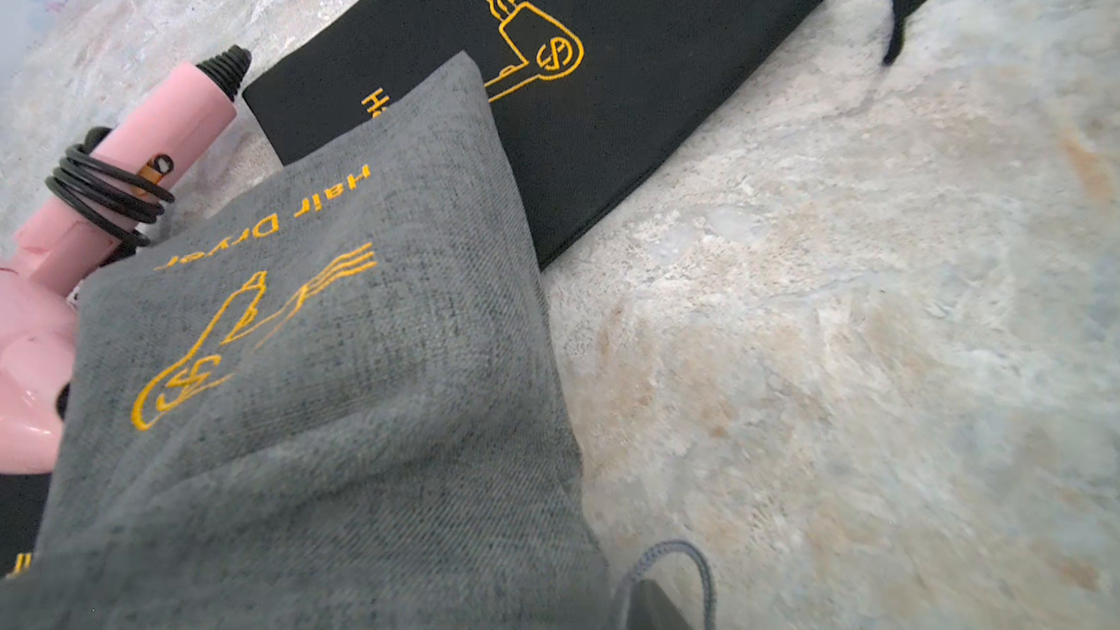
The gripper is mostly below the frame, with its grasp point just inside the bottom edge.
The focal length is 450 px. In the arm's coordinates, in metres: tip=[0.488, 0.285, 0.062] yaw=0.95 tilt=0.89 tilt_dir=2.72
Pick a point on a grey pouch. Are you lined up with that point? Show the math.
Grey pouch: at (380, 388)
Where the gripper would land if it went straight down: (564, 587)
Error right in the image ≈ -0.028 m
Error up in the image ≈ 0.040 m
Image right, in the arm's axes = (cos(yaw), sin(yaw)) = (cos(0.95), sin(0.95)) = (0.582, 0.813)
Image up, in the arm's axes = (-sin(yaw), cos(yaw)) = (-0.813, 0.582)
Move = error right · image right + error up · image up = -0.028 · (0.582, 0.813) + 0.040 · (-0.813, 0.582) = (-0.049, 0.001) m
Goal = tip + move = (0.488, 0.285) + (-0.049, 0.001) = (0.439, 0.286) m
Length of the move = √((-0.049)² + 0.001²) = 0.049 m
Lined up (within 0.02 m)? 0.049 ≥ 0.02, so no
